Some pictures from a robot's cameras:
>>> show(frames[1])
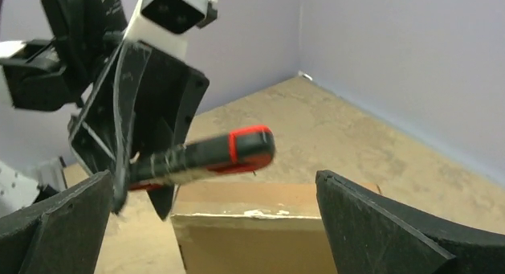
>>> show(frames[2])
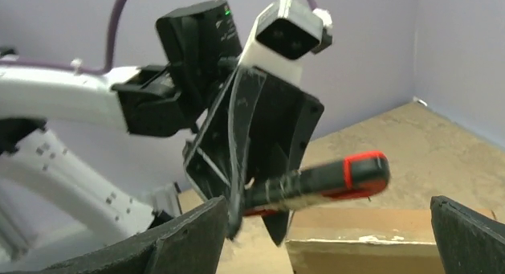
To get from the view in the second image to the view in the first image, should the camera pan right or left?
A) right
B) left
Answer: A) right
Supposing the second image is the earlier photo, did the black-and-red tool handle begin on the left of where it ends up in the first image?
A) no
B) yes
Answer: A) no
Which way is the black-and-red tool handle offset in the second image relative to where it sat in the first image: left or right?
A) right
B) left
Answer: A) right
